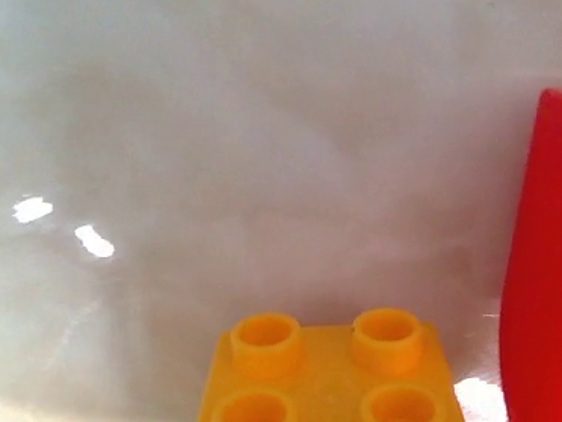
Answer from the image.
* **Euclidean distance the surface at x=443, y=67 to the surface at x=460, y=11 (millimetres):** 7
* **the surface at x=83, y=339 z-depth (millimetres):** 96
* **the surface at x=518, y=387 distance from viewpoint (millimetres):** 81
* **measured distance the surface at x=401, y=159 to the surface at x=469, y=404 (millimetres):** 46
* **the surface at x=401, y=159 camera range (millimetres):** 85
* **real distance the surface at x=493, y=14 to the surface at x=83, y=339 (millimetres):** 78
